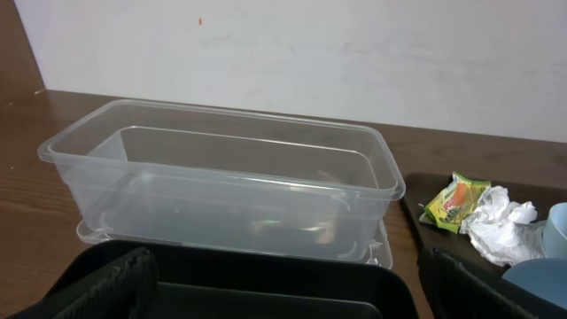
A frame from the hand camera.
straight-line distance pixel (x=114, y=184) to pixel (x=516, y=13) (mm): 664
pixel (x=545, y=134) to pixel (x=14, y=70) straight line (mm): 1082
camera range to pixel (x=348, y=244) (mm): 290
